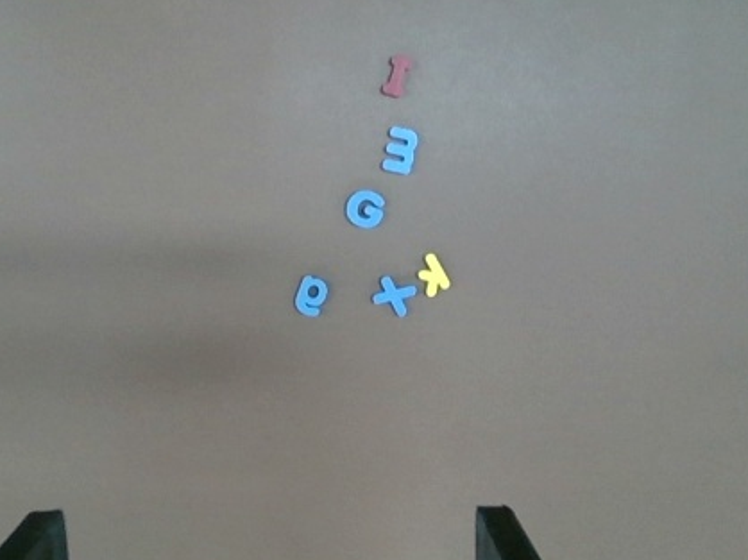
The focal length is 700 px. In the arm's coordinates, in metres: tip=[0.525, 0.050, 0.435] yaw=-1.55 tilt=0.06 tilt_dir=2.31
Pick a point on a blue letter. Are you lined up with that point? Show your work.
Blue letter: at (364, 206)
Spot straight below the gripper: (322, 255)
Offset right in the picture ≈ 0.036 m
Offset up in the picture ≈ 0.042 m
Picture right, in the arm's axes = (cos(yaw), sin(yaw)) = (cos(-1.55), sin(-1.55)) = (0.021, -1.000)
Picture up, in the arm's axes = (-sin(yaw), cos(yaw)) = (1.000, 0.021)
Move = offset right * picture right + offset up * picture up = 0.036 * (0.021, -1.000) + 0.042 * (1.000, 0.021) = (0.043, -0.035) m
Goal = tip + move = (0.525, 0.050) + (0.043, -0.035) = (0.568, 0.015) m
Length of the move = sqrt(0.043^2 + (-0.035)^2) = 0.055 m
Lined up (within 0.02 m)? 0.055 >= 0.02, so no
